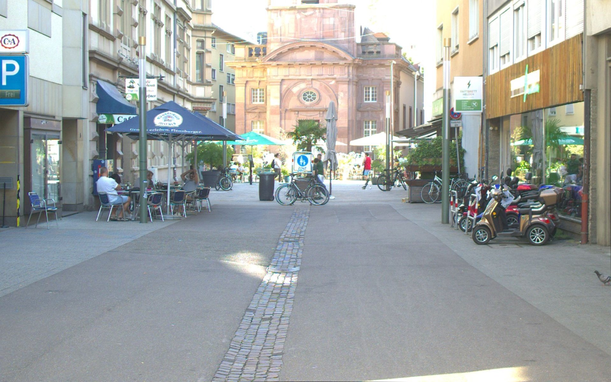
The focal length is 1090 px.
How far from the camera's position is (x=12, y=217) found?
23947 millimetres

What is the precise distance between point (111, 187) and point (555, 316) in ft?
55.9

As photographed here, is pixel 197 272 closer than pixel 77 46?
Yes

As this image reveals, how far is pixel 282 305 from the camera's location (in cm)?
1242

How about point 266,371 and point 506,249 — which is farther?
point 506,249

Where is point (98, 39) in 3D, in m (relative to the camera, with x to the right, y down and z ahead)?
(-5.49, -3.92, 29.26)

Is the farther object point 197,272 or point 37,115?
point 37,115

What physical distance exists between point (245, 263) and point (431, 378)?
9323 millimetres

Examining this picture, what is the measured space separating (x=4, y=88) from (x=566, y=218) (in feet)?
37.0

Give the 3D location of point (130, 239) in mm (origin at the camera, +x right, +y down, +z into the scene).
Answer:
(-3300, 998, 20762)

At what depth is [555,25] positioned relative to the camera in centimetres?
2310

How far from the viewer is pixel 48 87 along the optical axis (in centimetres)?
2547

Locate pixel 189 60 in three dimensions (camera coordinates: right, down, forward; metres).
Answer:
(-5.30, -5.86, 50.62)

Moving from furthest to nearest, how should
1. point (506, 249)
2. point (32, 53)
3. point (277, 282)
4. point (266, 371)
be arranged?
point (32, 53) > point (506, 249) > point (277, 282) > point (266, 371)

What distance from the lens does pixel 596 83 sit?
19342 millimetres

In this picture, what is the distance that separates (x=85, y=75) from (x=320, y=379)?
21639 millimetres

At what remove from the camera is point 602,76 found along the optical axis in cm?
1925

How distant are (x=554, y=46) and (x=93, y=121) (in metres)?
13.3

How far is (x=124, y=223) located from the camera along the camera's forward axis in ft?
84.8

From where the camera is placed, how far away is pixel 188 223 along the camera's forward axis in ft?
86.1

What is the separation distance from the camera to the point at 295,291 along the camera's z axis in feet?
46.0

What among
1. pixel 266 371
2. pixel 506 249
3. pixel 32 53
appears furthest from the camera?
pixel 32 53

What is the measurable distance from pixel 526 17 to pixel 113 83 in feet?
40.9
